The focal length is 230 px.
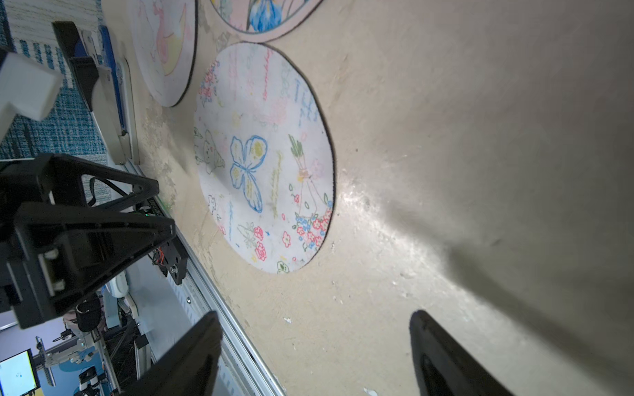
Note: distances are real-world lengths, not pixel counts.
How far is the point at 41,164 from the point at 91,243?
0.11 m

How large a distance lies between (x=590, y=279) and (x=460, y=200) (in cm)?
4.6

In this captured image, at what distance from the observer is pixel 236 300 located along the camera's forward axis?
26.4cm

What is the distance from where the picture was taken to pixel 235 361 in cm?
29.7

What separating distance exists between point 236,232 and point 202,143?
0.311 feet

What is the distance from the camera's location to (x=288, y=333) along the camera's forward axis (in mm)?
209

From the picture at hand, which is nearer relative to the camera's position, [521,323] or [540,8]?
[540,8]

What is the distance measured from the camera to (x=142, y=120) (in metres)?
0.35

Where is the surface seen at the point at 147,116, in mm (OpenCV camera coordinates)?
(-248, -111, 336)

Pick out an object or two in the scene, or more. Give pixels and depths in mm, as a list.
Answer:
- butterfly coaster (265, 159): 182 mm

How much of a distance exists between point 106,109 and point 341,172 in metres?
0.41

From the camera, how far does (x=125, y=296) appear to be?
0.69m

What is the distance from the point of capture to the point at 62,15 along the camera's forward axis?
1.322 feet

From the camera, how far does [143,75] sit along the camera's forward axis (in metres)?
0.31

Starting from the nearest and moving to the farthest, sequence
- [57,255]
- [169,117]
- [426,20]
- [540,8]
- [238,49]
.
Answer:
[540,8], [426,20], [57,255], [238,49], [169,117]

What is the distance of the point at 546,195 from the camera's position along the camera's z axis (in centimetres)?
8.5

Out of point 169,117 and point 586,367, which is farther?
point 169,117

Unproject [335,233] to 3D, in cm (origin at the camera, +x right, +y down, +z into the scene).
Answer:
(1.2, 2.1, 15.1)
